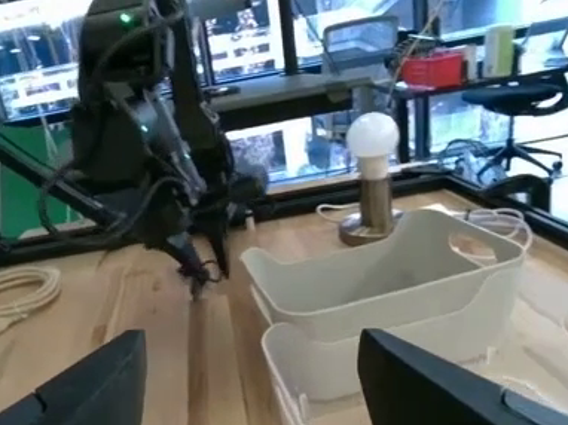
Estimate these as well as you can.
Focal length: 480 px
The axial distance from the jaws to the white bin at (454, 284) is 0.215 m.
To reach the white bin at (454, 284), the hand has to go right.
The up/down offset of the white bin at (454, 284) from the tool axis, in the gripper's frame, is 0.075 m down.
